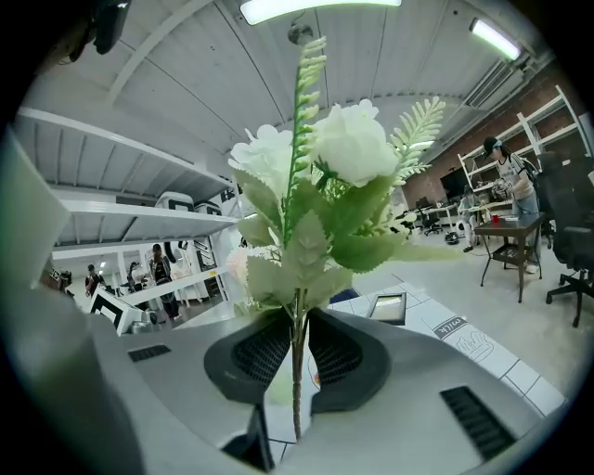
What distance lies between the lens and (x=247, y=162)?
0.305 feet

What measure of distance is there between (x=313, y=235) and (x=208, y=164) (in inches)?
95.81

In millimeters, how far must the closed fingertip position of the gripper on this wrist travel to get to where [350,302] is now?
494

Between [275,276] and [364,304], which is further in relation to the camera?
[364,304]

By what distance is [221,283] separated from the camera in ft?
5.27

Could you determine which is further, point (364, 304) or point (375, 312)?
point (364, 304)

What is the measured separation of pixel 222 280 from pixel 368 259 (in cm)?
190.3

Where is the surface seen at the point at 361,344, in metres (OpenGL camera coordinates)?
(0.028, -0.049, -0.051)

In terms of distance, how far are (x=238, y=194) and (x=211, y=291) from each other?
10.076 ft

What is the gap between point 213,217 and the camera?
1.04m

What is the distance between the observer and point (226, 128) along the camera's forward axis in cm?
159.2

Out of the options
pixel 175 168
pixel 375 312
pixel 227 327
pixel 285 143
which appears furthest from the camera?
pixel 175 168

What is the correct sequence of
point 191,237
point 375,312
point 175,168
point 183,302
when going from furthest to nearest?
point 183,302
point 191,237
point 175,168
point 375,312

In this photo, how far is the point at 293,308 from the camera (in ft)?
0.30

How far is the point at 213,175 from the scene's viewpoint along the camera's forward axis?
114.5 centimetres

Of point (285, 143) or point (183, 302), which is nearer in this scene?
point (285, 143)

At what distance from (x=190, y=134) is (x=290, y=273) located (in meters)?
2.53

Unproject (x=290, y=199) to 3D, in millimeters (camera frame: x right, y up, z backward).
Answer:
(-5, 24, -86)

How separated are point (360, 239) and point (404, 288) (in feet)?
1.79

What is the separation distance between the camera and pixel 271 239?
10.1 cm

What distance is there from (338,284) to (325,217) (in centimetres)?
4.5

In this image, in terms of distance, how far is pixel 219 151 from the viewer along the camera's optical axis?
6.522 ft

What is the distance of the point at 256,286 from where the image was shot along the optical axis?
0.09 m

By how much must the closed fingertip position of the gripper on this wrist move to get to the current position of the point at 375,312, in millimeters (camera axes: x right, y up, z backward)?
(242, -177, -265)

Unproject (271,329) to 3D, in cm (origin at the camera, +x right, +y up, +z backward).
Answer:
(-1.6, -5.4, -7.3)

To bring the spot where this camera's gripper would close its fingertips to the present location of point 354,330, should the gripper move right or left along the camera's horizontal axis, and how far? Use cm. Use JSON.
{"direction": "right", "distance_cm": 3.6}

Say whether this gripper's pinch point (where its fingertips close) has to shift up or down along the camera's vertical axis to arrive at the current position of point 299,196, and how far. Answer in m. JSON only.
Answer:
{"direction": "up", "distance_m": 0.079}
